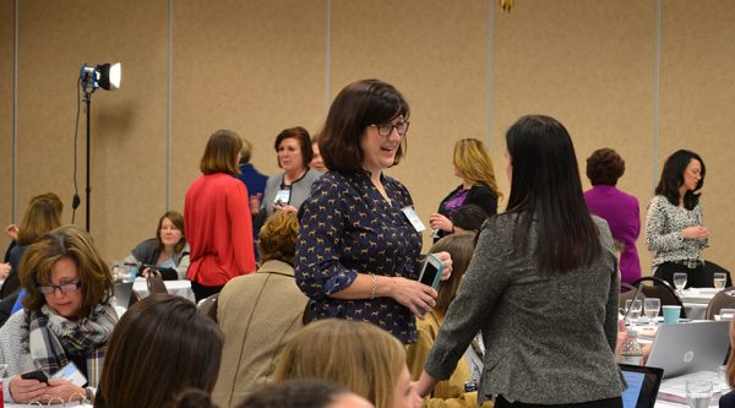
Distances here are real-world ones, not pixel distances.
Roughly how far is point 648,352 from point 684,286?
4407 mm

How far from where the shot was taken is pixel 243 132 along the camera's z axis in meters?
16.8

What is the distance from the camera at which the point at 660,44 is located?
15.1 metres

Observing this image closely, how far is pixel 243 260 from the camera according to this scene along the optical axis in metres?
10.3

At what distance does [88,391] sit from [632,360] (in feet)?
6.34

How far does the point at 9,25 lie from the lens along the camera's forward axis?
17781mm

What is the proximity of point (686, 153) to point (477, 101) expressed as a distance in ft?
13.9

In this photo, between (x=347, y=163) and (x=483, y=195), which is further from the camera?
(x=483, y=195)

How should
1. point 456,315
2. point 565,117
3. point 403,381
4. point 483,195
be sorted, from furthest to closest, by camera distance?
point 565,117 > point 483,195 > point 456,315 > point 403,381

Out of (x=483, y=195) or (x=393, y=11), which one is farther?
(x=393, y=11)

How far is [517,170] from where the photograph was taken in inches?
173

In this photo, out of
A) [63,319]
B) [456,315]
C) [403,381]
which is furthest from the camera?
[63,319]

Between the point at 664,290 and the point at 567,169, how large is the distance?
5591mm

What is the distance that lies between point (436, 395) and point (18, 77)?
512 inches

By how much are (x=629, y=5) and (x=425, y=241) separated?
9.79ft

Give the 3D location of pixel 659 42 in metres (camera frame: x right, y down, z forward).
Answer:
(2.58, -1.43, 15.14)

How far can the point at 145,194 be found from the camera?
676 inches

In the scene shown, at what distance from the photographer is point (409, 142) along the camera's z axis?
1613 centimetres

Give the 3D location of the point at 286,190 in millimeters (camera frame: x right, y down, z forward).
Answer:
(-520, -86, 10969)

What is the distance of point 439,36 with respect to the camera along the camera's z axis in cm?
1608

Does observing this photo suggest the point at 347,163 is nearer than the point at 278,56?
Yes

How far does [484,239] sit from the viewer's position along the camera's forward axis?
14.5ft

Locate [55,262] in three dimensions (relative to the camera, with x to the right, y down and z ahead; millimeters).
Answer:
(-1035, 195, 5704)
